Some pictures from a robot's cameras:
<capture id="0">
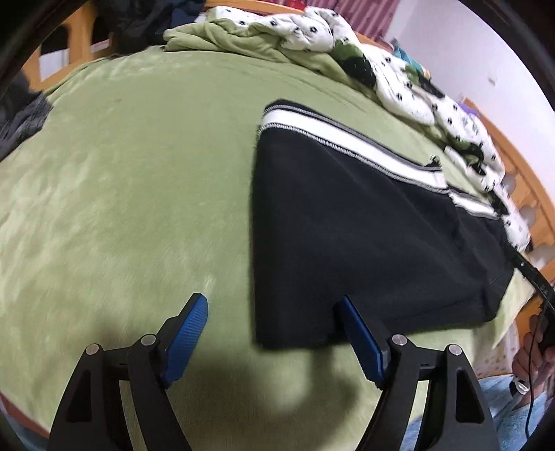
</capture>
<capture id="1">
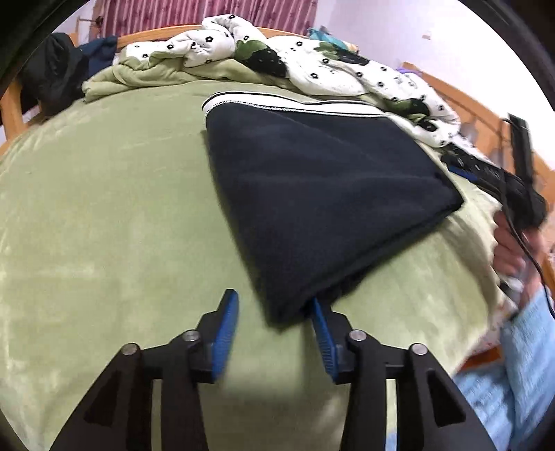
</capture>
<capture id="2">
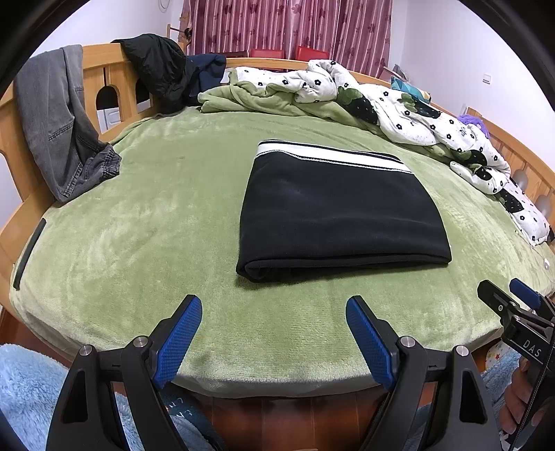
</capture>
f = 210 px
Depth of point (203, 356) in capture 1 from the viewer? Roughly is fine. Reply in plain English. Its depth is about 7 cm.
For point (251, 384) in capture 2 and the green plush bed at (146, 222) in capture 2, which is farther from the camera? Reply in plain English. That would be the green plush bed at (146, 222) in capture 2.
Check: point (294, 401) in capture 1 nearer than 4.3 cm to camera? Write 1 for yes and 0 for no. 0
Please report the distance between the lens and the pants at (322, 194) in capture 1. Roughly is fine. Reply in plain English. The camera is 15 cm from the pants at (322, 194) in capture 1.
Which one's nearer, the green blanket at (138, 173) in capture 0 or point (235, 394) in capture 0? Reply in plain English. It looks like point (235, 394) in capture 0 is nearer.
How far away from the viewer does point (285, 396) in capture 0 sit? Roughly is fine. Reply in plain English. That's 10 cm.
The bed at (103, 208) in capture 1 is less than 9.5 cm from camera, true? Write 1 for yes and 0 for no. 0
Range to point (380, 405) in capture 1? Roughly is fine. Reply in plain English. Depth: 4 cm.
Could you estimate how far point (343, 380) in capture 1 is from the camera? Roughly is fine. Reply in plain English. Looks like 6 cm.
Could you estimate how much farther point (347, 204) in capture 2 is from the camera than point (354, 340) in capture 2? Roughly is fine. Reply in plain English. It's 10 cm farther away.
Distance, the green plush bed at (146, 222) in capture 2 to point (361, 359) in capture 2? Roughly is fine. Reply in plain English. I'd say 32 cm.
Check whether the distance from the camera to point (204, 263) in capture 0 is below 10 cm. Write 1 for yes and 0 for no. 0
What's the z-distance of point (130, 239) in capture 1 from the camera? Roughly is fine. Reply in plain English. 14 cm or so.
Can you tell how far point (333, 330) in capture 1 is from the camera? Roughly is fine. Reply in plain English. It's 8 cm away.
